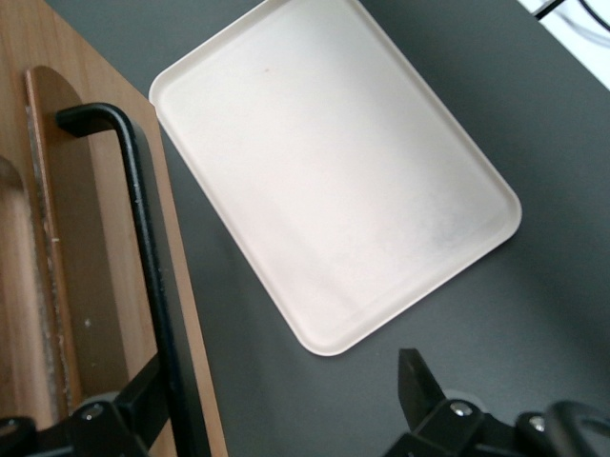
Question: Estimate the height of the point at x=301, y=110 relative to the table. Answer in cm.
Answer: 0.0

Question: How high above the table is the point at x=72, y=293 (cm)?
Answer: 27.4

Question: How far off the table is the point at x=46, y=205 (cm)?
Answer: 27.9

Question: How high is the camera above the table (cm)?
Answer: 40.2

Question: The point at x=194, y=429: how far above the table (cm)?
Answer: 28.0

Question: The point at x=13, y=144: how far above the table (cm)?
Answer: 28.6

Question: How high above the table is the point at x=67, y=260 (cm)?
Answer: 27.3

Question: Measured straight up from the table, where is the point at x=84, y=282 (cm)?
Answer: 26.6

